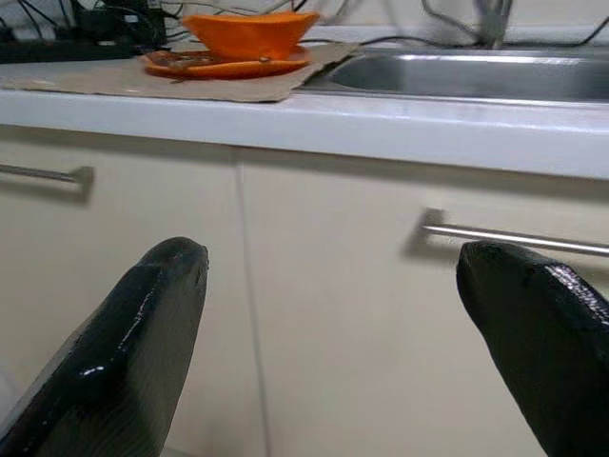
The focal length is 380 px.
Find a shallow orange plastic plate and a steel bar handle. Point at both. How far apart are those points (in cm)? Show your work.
Shallow orange plastic plate: at (252, 67), depth ≈ 46.0 cm
Steel bar handle: at (432, 226), depth ≈ 33.5 cm
Difference in the image plane ≈ 26.1 cm
Depth difference = 46.0 − 33.5 = 12.5 cm
Distance = √(difference in the image plane² + depth difference²) = √(26.1² + 12.5²) = 28.9 cm
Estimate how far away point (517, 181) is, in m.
0.296
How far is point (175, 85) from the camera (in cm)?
43.5
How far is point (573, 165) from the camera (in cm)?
27.7
